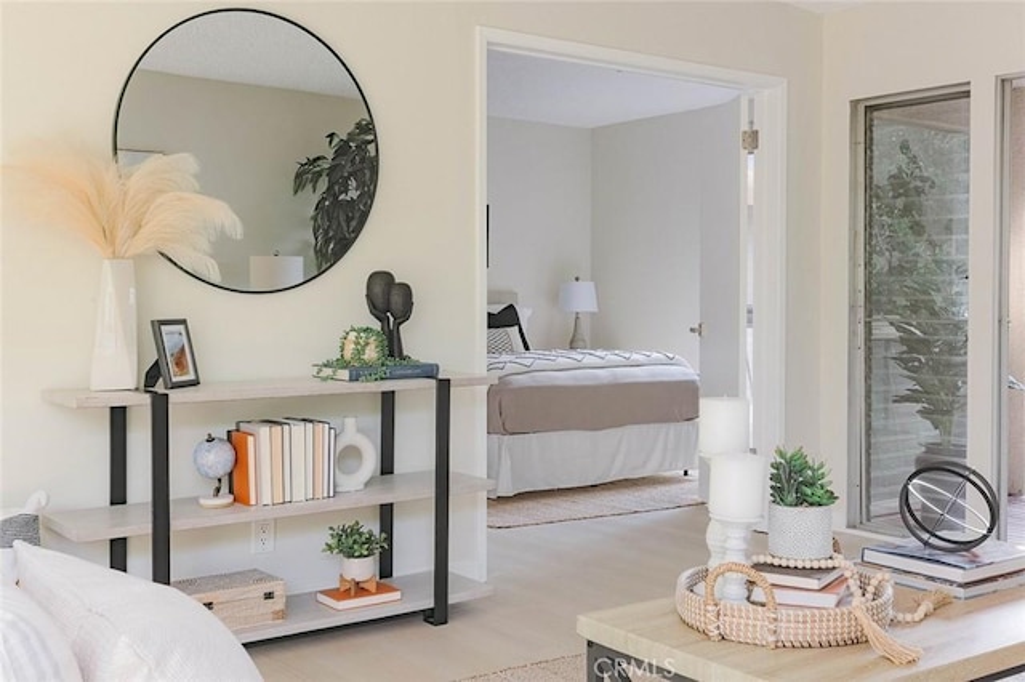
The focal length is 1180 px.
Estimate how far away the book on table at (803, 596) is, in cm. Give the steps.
Endpoints: (749, 600), (848, 590)
Physical size ≈ 18.6 cm
Size in the image = √((848 − 749)² + (600 − 590)²) = 100 px
Distance = focal length × physical size ÷ size in the image = 1180 × 18.6 ÷ 100 = 219.5 cm
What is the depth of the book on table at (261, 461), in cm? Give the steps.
Endpoints: (257, 420), (257, 505)
Physical size ≈ 25.1 cm
Size in the image = 505 − 420 = 85 px
Distance = focal length × physical size ÷ size in the image = 1180 × 25.1 ÷ 85 = 348.4 cm
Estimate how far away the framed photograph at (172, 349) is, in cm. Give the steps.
Endpoints: (169, 318), (182, 388)
Physical size ≈ 20.5 cm
Size in the image = √((182 − 169)² + (388 − 318)²) = 71 px
Distance = focal length × physical size ÷ size in the image = 1180 × 20.5 ÷ 71 = 340.7 cm
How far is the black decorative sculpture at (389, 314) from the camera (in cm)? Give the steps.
Endpoints: (390, 272), (390, 357)
Physical size ≈ 28.0 cm
Size in the image = 357 − 272 = 85 px
Distance = focal length × physical size ÷ size in the image = 1180 × 28.0 ÷ 85 = 388.7 cm
